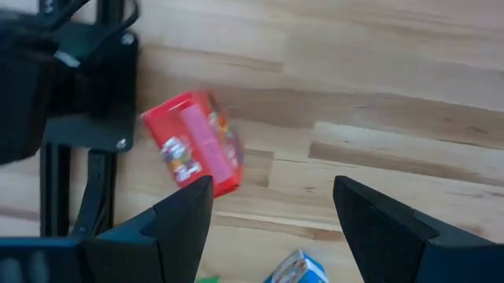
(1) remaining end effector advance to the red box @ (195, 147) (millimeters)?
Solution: 62
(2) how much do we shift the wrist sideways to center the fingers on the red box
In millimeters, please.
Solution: 49 left
